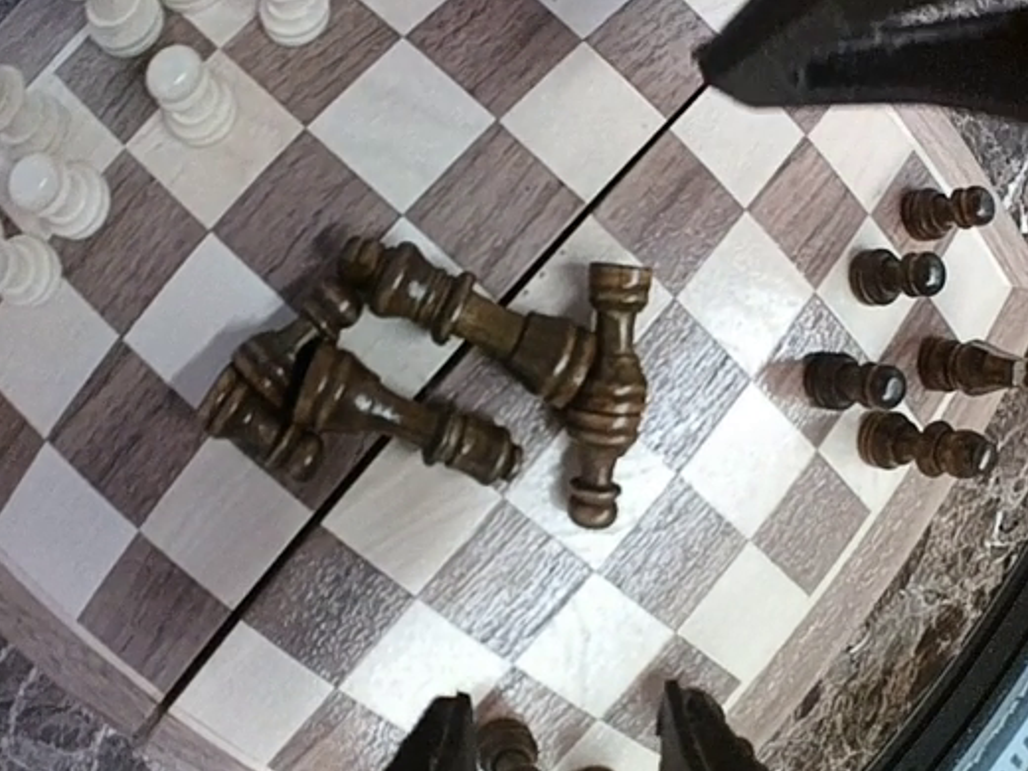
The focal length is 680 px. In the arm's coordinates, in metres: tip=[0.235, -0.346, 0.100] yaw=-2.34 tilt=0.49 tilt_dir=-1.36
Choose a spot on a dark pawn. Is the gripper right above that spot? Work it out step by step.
Dark pawn: pixel (839, 384)
Spot straight below the gripper: (491, 594)
Gap right in the picture ≈ 0.087 m
Gap up in the picture ≈ 0.047 m
Picture right, in the arm's axes = (cos(yaw), sin(yaw)) = (cos(-2.34), sin(-2.34)) = (-0.696, -0.718)
Picture up, in the arm's axes = (-sin(yaw), cos(yaw)) = (0.718, -0.696)
Move = gap right × picture right + gap up × picture up = 0.087 × (-0.696, -0.718) + 0.047 × (0.718, -0.696) = (-0.027, -0.095) m
Target = tip + move = (0.235, -0.346) + (-0.027, -0.095) = (0.208, -0.441) m
Length of the move = √((-0.027)² + (-0.095)²) = 0.099 m
Lined up (within 0.02 m)? 0.099 ≥ 0.02, so no
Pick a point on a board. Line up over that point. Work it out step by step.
Board: pixel (497, 107)
Spot straight below the gripper: (491, 594)
Gap right in the picture ≈ 0.004 m
Gap up in the picture ≈ 0.111 m
Picture right, in the arm's axes = (cos(yaw), sin(yaw)) = (cos(-2.34), sin(-2.34)) = (-0.696, -0.718)
Picture up, in the arm's axes = (-sin(yaw), cos(yaw)) = (0.718, -0.696)
Move = gap right × picture right + gap up × picture up = 0.004 × (-0.696, -0.718) + 0.111 × (0.718, -0.696) = (0.077, -0.080) m
Target = tip + move = (0.235, -0.346) + (0.077, -0.080) = (0.312, -0.426) m
Length of the move = √(0.077² + (-0.080)²) = 0.111 m
Lined up before moving (within 0.02 m)? 0.111 ≥ 0.02, so no
